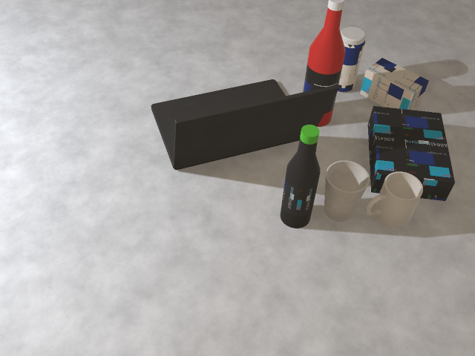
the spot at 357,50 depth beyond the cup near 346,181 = 18 cm
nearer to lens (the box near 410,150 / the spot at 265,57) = the box near 410,150
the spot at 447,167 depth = 101 cm
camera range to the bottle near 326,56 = 103 cm
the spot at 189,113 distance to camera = 118 cm
